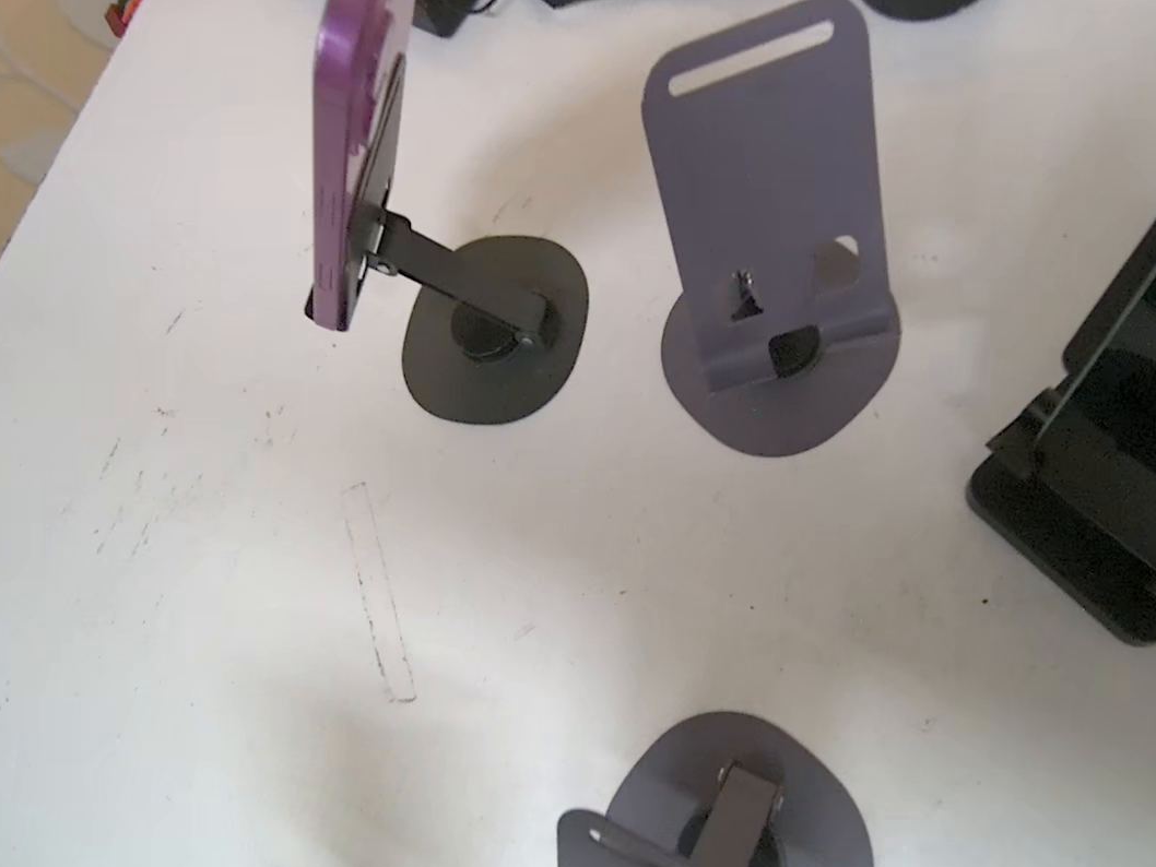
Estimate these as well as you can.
Question: The magenta phone would end up on which side, left or right, if the picture were turned through 180°?
Answer: Right.

Question: Hit the magenta phone from its right side, as seen in the image: would it move toward the picture's middle?
Answer: No.

